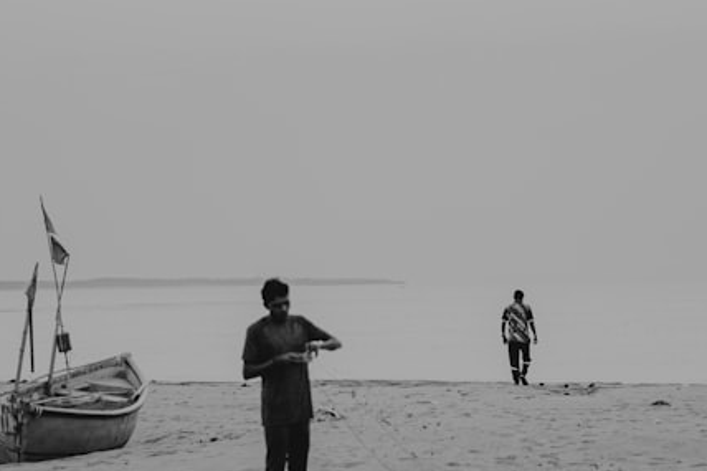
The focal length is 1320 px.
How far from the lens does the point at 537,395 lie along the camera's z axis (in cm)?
2000

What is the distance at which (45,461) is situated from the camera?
1485cm

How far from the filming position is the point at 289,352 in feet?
31.2

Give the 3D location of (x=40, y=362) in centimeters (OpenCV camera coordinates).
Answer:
(-1257, 514, 5422)

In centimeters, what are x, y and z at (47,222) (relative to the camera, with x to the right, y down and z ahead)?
(-349, -15, 1534)

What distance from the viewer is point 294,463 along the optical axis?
9672mm

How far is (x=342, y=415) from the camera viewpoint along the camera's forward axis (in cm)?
1832

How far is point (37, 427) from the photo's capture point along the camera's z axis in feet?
48.8

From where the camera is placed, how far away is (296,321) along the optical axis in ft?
32.3

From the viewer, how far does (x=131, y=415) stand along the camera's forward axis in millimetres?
15725

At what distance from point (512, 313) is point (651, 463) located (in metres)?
9.39

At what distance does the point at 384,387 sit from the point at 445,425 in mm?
5657

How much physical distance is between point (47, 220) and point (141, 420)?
458cm

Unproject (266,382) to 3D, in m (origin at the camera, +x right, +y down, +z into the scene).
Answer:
(-0.62, 1.06, 9.61)

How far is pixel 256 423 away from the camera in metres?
17.5
